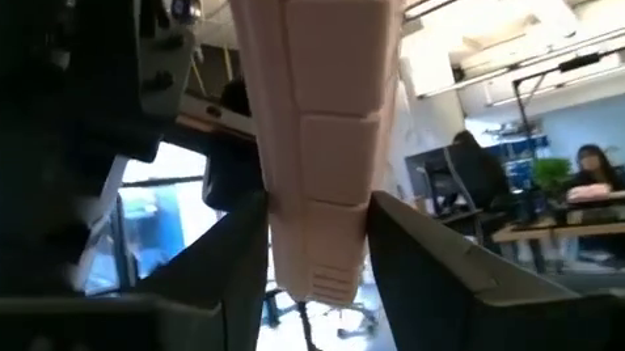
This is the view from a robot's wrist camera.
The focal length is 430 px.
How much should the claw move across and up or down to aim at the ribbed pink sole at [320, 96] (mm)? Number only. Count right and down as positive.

(-3, -33)

